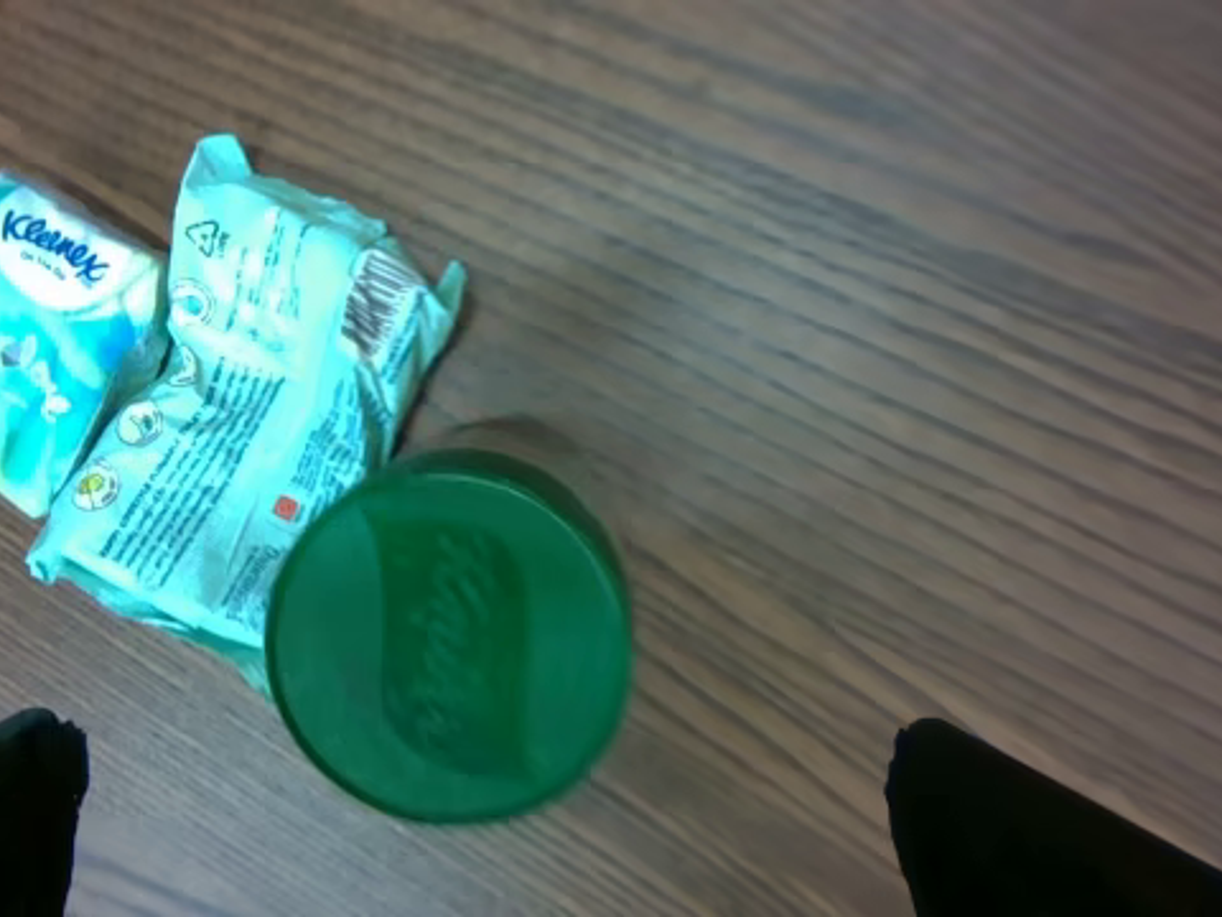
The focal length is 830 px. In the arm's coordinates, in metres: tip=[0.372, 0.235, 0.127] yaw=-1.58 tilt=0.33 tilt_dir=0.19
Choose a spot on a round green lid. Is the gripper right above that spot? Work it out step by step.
Round green lid: pixel (449, 645)
Going straight down, the gripper lands at: (521, 628)
Gap right in the picture ≈ -0.012 m
Gap up in the picture ≈ -0.004 m
Picture right, in the arm's axes = (cos(yaw), sin(yaw)) = (cos(-1.58), sin(-1.58)) = (-0.009, -1.000)
Picture up, in the arm's axes = (-sin(yaw), cos(yaw)) = (1.000, -0.009)
Move = gap right · picture right + gap up · picture up = -0.012 · (-0.009, -1.000) + (-0.004) · (1.000, -0.009) = (-0.004, 0.012) m
New position = tip + move = (0.372, 0.235) + (-0.004, 0.012) = (0.368, 0.247) m
Length of the move = √((-0.004)² + 0.012²) = 0.013 m
Lined up (within 0.02 m)? 0.013 < 0.02, so yes
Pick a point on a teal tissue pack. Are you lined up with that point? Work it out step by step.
Teal tissue pack: pixel (47, 345)
Going straight down, the gripper lands at: (521, 628)
Gap right in the picture ≈ -0.119 m
Gap up in the picture ≈ 0.050 m
Picture right, in the arm's axes = (cos(yaw), sin(yaw)) = (cos(-1.58), sin(-1.58)) = (-0.009, -1.000)
Picture up, in the arm's axes = (-sin(yaw), cos(yaw)) = (1.000, -0.009)
Move = gap right · picture right + gap up · picture up = -0.119 · (-0.009, -1.000) + 0.050 · (1.000, -0.009) = (0.051, 0.119) m
New position = tip + move = (0.372, 0.235) + (0.051, 0.119) = (0.423, 0.354) m
Length of the move = √(0.051² + 0.119²) = 0.129 m
Lined up (within 0.02 m)? 0.129 ≥ 0.02, so no
